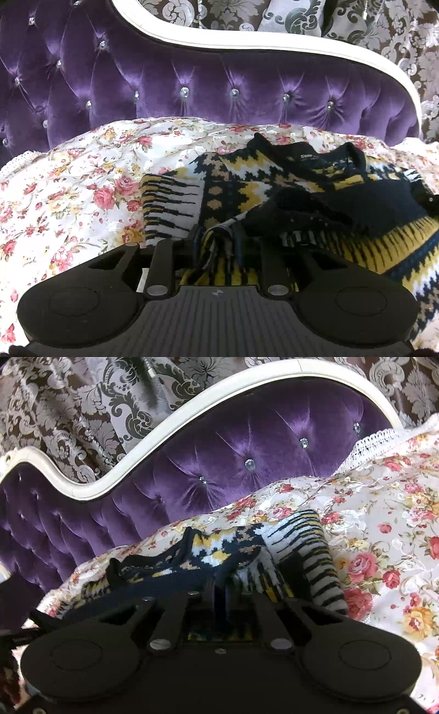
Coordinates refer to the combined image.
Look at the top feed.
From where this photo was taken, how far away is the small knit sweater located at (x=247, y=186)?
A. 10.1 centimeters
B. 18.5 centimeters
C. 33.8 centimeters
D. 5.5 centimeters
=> B
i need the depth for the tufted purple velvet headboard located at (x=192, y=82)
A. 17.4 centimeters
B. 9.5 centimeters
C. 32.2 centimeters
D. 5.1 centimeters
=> C
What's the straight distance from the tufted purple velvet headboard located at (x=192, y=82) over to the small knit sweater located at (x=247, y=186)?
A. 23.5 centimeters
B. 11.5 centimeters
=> A
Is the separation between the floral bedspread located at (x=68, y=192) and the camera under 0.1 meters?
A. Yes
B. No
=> B
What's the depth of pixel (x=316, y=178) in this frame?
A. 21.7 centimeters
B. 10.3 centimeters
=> A
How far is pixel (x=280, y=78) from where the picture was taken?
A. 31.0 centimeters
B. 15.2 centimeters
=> A
